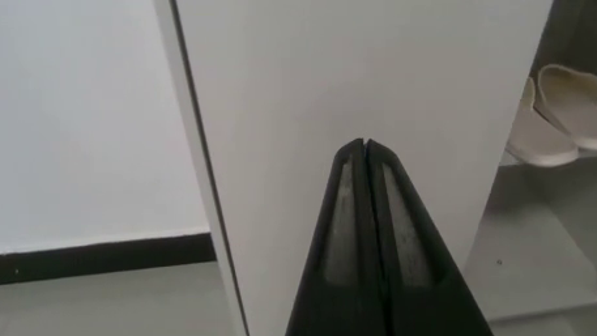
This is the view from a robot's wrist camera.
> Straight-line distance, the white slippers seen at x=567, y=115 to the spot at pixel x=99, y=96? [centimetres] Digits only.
62.8
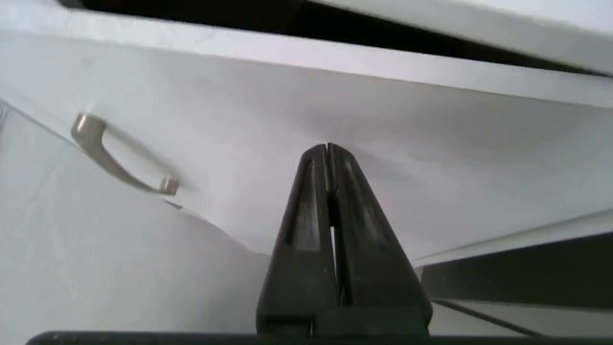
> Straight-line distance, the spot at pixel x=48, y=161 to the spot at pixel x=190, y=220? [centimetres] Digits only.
52.2
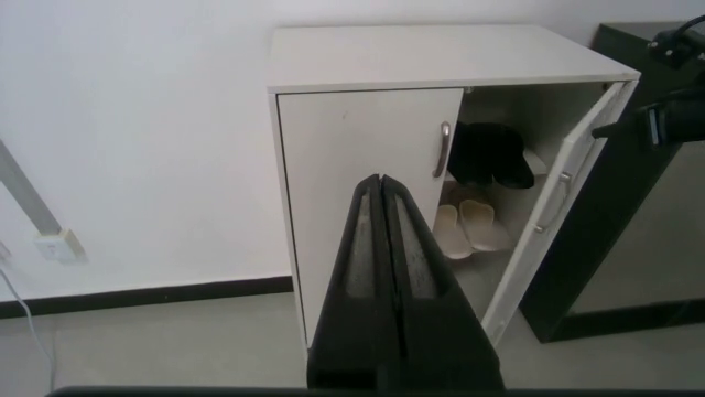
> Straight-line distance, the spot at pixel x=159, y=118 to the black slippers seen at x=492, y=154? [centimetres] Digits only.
70.5
